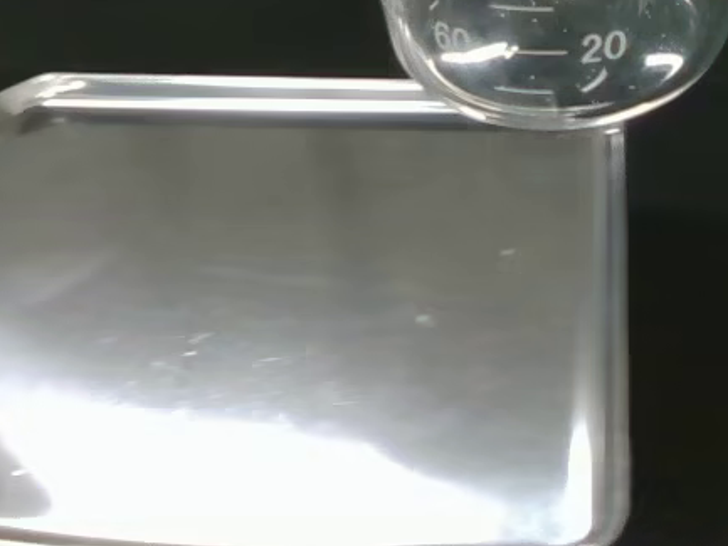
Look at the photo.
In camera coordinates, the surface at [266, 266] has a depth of 255 mm.
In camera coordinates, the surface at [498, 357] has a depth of 221 mm.
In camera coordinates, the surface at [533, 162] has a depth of 273 mm.
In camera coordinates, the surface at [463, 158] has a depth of 279 mm.
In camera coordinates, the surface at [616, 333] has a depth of 223 mm.
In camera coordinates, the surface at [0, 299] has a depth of 257 mm.
